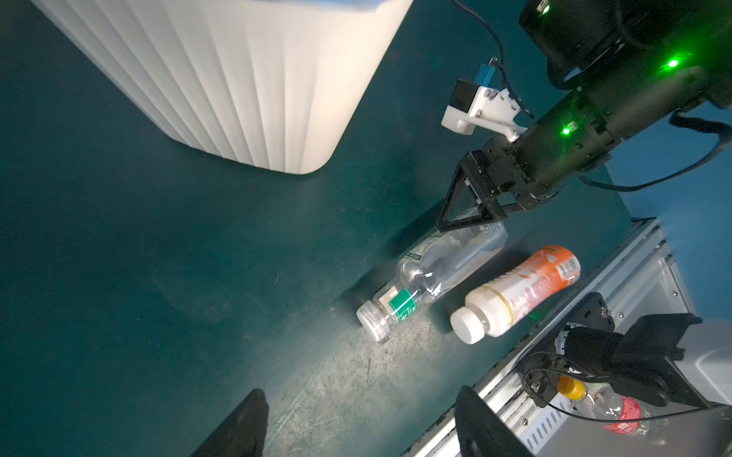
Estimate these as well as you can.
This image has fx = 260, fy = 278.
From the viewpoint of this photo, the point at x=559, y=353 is 37.7 centimetres away.
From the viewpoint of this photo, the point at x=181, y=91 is 16.6 centimetres away.
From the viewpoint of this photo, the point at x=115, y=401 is 24.2 centimetres away.
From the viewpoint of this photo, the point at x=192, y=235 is 26.9 centimetres away.
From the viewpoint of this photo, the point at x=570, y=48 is 18.5 centimetres away.
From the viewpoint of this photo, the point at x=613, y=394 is 35.0 centimetres away.
